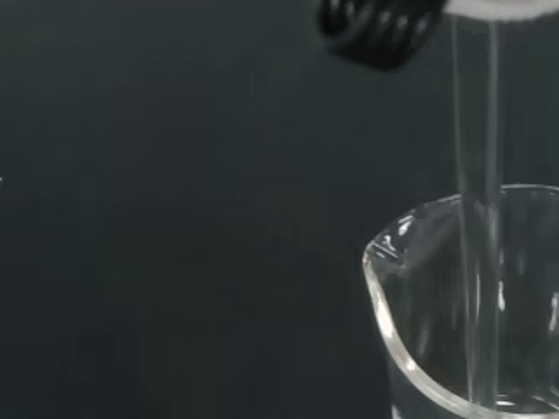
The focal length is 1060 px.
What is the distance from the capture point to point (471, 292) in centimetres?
28.0

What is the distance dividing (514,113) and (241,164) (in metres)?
0.108

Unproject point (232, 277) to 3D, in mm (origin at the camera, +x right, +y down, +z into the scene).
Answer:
(-17, 24, 377)

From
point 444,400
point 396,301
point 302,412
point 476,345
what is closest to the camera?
point 444,400

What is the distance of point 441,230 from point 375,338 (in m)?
0.094

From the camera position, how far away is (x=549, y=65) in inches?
16.72

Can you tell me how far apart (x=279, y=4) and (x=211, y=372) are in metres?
0.187

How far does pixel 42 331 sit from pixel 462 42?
0.204 meters

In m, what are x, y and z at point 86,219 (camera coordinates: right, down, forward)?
(-0.072, 0.004, 0.404)

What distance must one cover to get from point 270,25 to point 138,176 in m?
0.096

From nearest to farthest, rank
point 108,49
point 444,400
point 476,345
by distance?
point 444,400 → point 476,345 → point 108,49

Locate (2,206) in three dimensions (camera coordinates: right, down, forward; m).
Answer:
(-0.105, -0.001, 0.414)

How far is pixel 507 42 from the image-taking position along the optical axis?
43.6cm

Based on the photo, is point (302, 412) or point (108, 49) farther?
point (108, 49)

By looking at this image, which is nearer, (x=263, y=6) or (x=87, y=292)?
(x=87, y=292)

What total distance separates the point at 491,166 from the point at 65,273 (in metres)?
0.159

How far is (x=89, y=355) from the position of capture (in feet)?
1.193

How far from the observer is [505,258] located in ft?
0.895

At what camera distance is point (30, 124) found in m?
0.441

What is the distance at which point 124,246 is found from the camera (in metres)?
0.393

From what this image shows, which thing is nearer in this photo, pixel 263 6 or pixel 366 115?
pixel 366 115

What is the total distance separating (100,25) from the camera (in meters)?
0.476

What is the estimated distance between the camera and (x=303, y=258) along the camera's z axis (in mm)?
379
